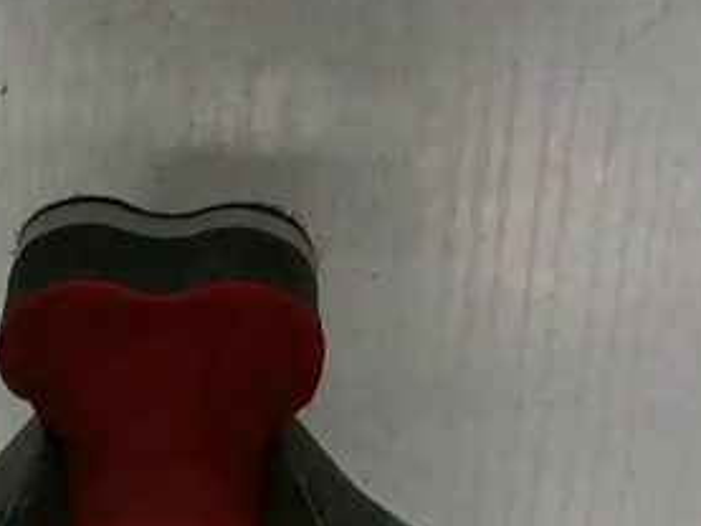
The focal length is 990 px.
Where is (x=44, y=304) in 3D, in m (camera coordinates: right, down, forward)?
(-0.035, 0.005, 0.108)

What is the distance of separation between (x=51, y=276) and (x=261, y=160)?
6.9 centimetres

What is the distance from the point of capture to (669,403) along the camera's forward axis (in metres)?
0.179

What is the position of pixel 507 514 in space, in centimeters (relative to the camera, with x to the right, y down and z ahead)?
(2.7, 4.5, 18.2)

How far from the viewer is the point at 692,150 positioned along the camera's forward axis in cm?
17.3

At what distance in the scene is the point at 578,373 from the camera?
7.03 inches

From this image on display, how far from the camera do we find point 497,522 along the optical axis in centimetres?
18.2

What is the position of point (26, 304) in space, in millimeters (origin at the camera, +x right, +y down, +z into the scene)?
(-37, 5, 108)

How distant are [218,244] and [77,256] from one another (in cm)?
1.6

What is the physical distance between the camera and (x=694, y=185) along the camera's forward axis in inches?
6.86

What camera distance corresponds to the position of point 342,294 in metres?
0.176

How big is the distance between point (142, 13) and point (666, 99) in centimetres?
8.7

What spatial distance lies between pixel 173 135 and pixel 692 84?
0.279ft

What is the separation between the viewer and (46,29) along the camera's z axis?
16.9 centimetres

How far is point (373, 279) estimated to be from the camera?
17.6 centimetres

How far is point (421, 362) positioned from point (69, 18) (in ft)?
0.283

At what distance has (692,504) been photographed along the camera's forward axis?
0.182 m

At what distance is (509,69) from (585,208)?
1.04 inches
